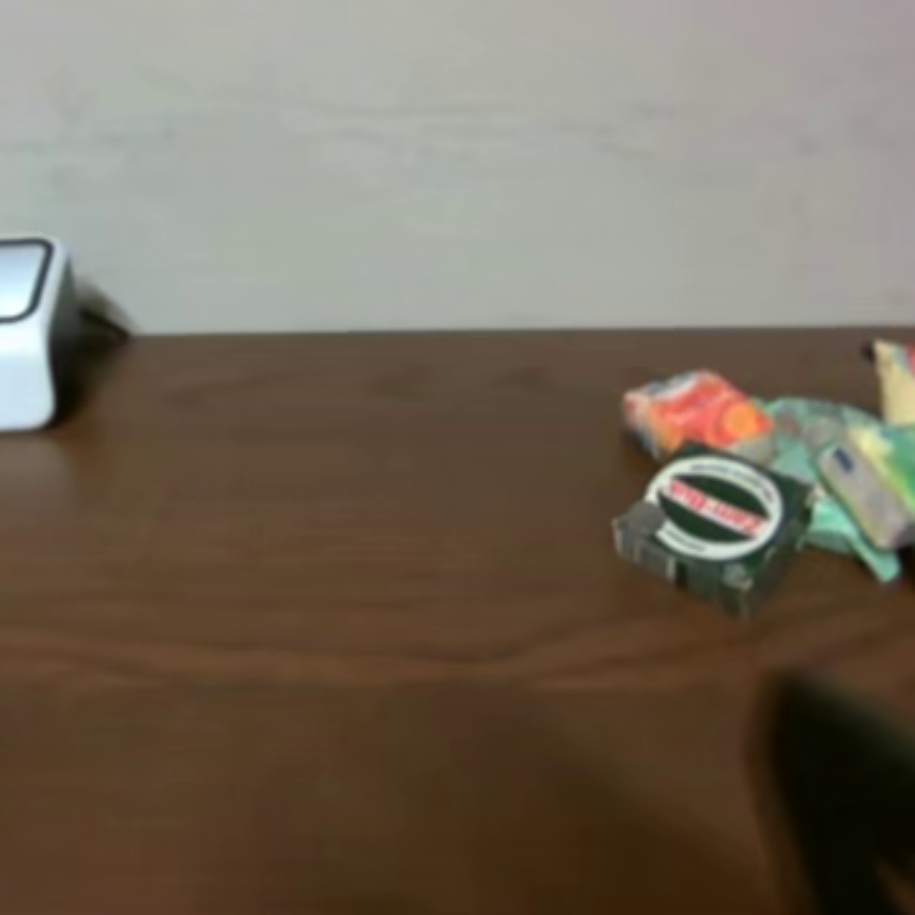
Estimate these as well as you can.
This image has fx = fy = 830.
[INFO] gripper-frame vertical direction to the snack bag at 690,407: Down
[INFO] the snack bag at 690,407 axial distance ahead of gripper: 0.34 m
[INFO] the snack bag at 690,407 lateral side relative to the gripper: Right
